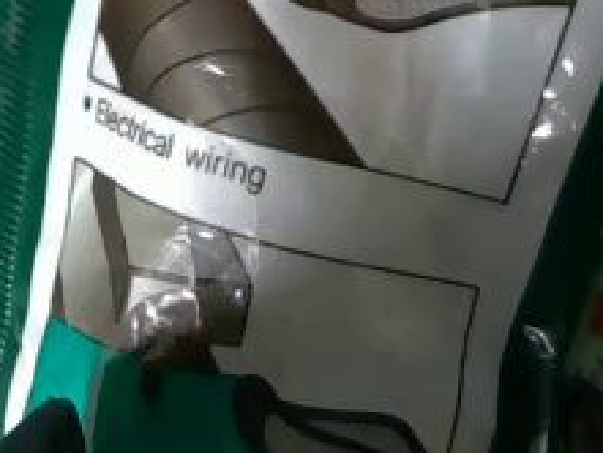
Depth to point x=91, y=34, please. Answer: 0.089 m
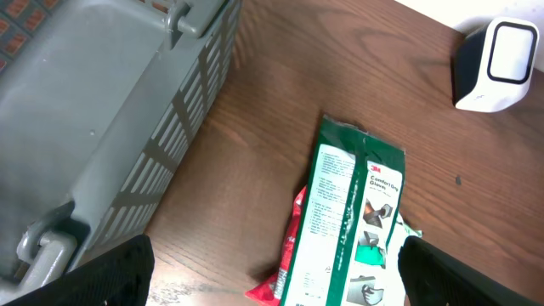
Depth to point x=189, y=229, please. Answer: 0.360 m
